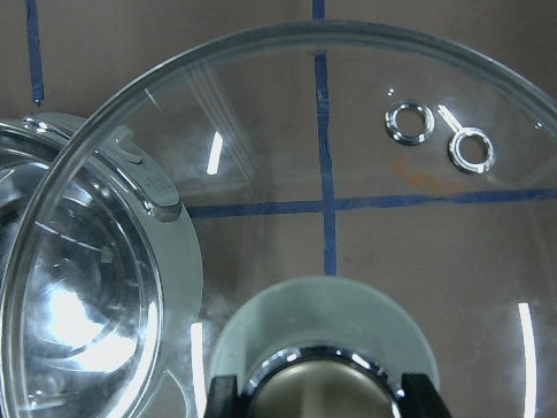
**Question:** how far away is the spot at (512, 229) from the camera in this shot
[A] 93.7 centimeters [B] 44.7 centimeters
**Answer:** B

**Question:** Which is at a greater distance from the camera, the spot at (534, 283) or the spot at (111, 365)?
[A] the spot at (534, 283) [B] the spot at (111, 365)
**Answer:** A

**Question:** From the camera, how far is the spot at (354, 237)?
[A] 30.1 centimeters [B] 45.4 centimeters
**Answer:** B

**Question:** how about the spot at (128, 306), is it farther than 20 centimeters from the camera
[A] No [B] Yes
**Answer:** B

**Question:** Estimate the camera's range to the spot at (257, 275).
[A] 21.6 centimeters [B] 46.1 centimeters
**Answer:** B

**Question:** depth from camera for the spot at (347, 149)
[A] 22.1 centimeters [B] 11.0 centimeters [C] 44.7 centimeters [D] 90.1 centimeters
**Answer:** C

